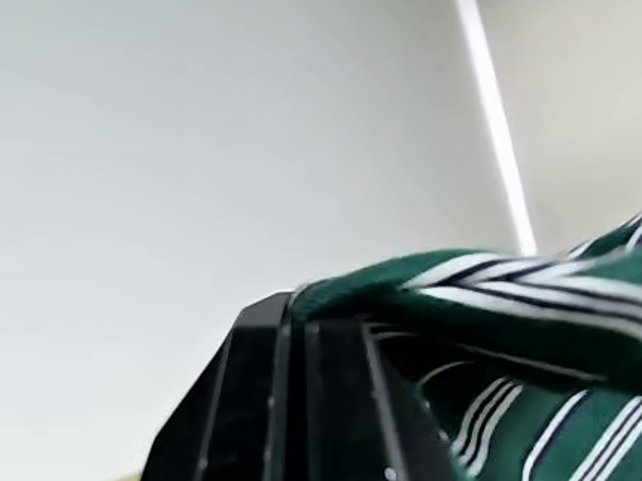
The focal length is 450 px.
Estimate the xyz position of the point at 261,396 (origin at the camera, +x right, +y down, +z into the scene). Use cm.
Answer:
(-0.9, 2.2, 6.3)

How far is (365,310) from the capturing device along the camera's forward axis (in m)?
0.083

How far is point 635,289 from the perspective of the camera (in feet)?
0.277

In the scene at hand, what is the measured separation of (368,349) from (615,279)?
49 mm

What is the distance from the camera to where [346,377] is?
0.216 feet

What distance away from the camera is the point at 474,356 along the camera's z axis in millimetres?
85

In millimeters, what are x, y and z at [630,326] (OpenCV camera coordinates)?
(54, 15, 83)

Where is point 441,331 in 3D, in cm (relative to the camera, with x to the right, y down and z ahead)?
(2.2, 1.6, 8.3)

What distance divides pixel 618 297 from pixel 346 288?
0.048 meters

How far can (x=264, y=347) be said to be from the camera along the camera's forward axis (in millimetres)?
71

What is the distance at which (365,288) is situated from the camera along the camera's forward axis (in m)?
0.084

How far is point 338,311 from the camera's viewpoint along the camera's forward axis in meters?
0.082

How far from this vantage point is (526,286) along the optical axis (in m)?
0.083

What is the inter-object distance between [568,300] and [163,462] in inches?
2.80

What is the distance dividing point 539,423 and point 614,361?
0.060 m

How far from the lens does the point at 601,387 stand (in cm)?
8.7
